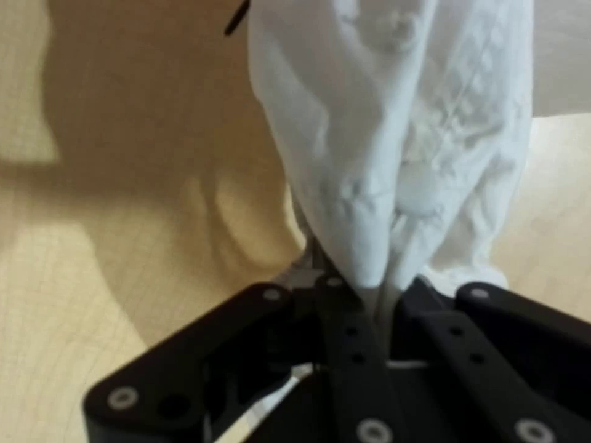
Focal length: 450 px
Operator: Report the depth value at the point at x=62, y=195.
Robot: Roughly 27.0 cm.
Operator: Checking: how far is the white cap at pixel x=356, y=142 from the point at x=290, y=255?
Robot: Roughly 19.3 cm.
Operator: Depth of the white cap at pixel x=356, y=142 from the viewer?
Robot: Roughly 12.2 cm.
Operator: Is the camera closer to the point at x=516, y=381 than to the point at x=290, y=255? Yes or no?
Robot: Yes.
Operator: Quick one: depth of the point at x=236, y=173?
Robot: Roughly 28.6 cm.
